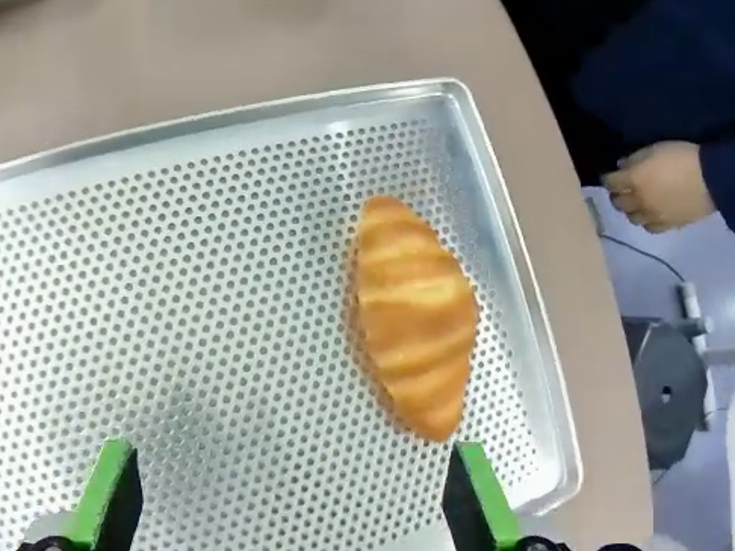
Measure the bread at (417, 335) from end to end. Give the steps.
Physical size ≈ 12.6 cm
Endpoints: (417, 215), (417, 433)
Size in the image = 433 − 215 = 218 px
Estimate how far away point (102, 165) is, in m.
0.310
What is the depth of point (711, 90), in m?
0.366
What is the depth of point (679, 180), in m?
0.423
